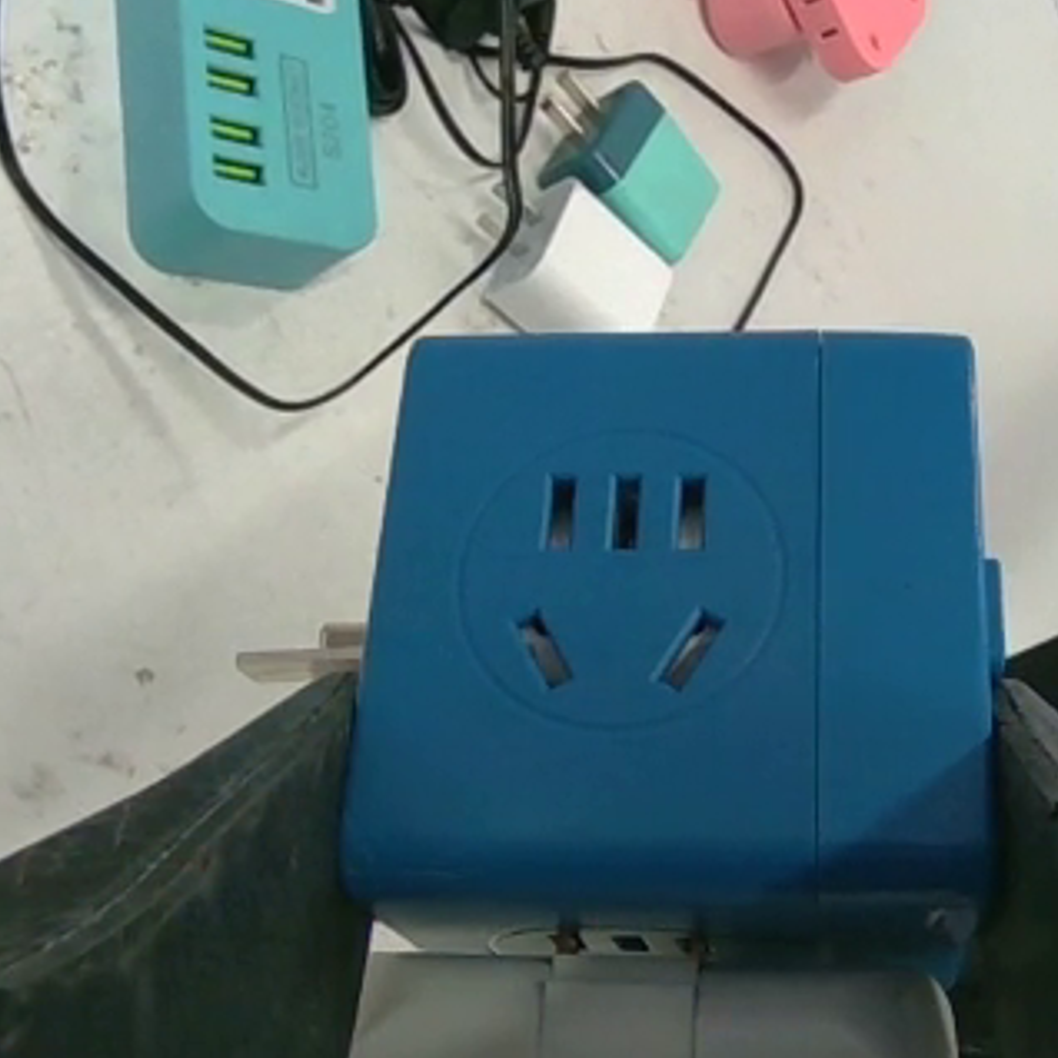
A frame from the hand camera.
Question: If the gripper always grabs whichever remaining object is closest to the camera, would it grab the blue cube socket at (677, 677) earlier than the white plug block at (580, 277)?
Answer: yes

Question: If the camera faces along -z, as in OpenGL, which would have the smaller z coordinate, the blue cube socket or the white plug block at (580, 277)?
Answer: the white plug block

